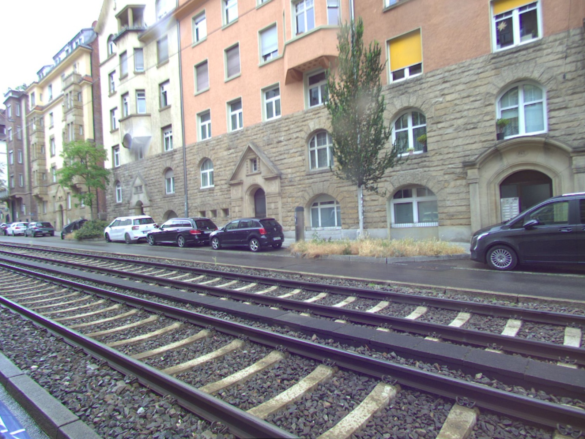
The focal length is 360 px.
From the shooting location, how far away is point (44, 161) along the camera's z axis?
43928mm

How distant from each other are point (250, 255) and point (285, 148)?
25.0ft

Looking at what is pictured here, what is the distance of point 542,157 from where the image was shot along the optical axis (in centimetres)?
1299

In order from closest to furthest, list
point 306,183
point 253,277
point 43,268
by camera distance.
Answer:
point 253,277
point 43,268
point 306,183

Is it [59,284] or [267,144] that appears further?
[267,144]

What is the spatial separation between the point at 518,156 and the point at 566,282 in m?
6.33

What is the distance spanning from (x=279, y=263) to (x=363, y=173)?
13.9 ft

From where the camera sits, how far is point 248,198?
2219 centimetres

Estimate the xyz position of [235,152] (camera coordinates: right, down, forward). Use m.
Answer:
(-3.57, -4.06, 22.54)

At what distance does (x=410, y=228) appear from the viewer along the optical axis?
1617 cm

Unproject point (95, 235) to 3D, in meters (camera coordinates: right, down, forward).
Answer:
(-14.53, 1.13, 26.28)

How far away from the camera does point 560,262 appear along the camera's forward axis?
353 inches

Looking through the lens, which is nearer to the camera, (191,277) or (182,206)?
(191,277)

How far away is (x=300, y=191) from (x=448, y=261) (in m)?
9.54

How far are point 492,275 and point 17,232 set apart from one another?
43.7m

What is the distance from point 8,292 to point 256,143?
15130 millimetres

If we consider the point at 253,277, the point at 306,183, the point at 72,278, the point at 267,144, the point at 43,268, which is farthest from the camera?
the point at 267,144

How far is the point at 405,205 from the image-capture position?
16.7m

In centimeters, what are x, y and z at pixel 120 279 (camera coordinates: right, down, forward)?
(-442, 150, 919)

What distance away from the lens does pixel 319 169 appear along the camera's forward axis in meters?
19.0

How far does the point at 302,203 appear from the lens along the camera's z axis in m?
19.5

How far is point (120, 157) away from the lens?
32.0 metres

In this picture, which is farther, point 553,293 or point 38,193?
point 38,193
